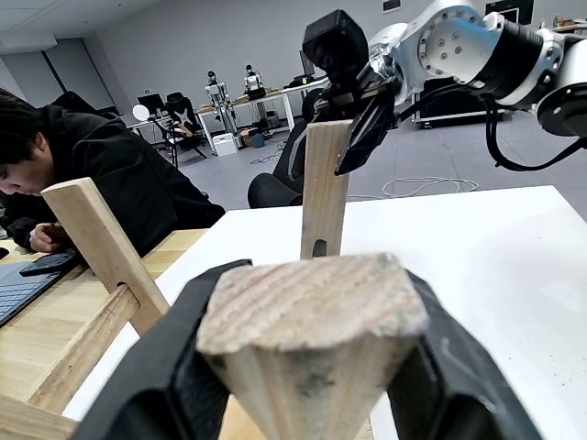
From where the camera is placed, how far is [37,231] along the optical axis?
0.660 metres

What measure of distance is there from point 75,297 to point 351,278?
59.4cm

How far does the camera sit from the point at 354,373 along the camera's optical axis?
6.0 cm

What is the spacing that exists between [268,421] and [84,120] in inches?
35.23

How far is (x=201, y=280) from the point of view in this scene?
0.244 ft

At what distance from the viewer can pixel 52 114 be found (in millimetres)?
679

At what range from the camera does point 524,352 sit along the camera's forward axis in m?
0.260

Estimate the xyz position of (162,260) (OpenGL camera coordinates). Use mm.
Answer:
(-288, -42, -578)

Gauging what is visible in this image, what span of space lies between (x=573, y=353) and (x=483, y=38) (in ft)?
0.977

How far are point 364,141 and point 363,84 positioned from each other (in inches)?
2.45

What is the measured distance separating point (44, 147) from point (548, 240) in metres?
1.011

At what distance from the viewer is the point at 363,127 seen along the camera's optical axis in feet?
0.770

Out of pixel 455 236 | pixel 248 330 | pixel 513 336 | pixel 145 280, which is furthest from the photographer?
pixel 455 236

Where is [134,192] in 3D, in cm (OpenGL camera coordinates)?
(-40.0, 11.4, -66.7)

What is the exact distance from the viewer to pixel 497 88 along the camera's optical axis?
272 millimetres

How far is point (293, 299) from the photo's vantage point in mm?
61

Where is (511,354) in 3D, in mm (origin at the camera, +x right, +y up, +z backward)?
(198, -107, -261)

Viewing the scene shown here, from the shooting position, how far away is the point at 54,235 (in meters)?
0.676

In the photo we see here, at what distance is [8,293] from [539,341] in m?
0.835

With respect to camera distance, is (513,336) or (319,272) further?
(513,336)

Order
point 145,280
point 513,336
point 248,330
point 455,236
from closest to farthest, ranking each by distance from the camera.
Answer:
point 248,330
point 145,280
point 513,336
point 455,236

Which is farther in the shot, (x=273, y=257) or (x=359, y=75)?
(x=273, y=257)

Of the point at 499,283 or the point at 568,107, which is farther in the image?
the point at 499,283
